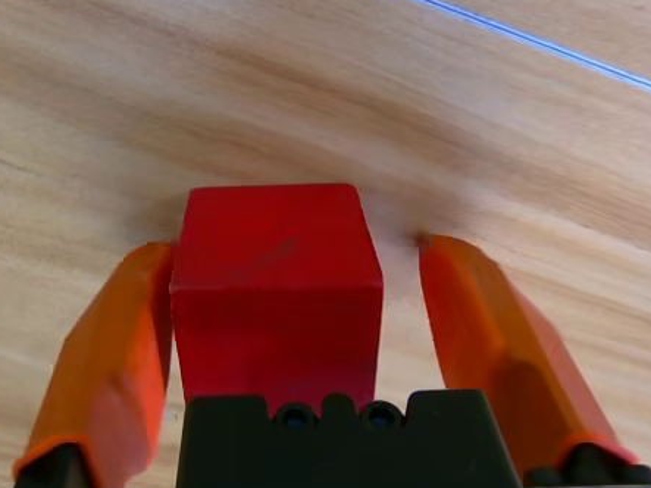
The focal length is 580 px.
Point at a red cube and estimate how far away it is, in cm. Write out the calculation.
Location: (275, 288)
Opposite edges: (171, 302), (381, 295)
Size in the image = √((381 - 171)² + (302 - 295)²) = 210 px
Real size ≈ 3.8 cm
Distance from the camera = focal length × real size / size in the image = 580 × 3.8 / 210 = 10.5 cm
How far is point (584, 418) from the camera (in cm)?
8.5
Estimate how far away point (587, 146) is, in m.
0.134
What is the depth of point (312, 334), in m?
0.109
